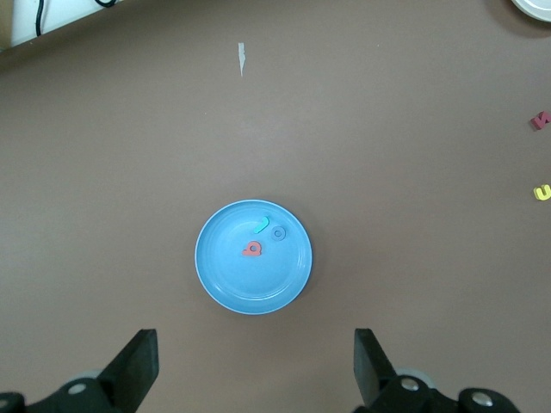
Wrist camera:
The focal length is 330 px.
The blue plate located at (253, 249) is to the right of the end effector, true? Yes or no? No
find the forward offset of the blue plate from the fingertips along the gripper's axis
Roughly is fine. Reply in plain English. I'd say 41 centimetres.
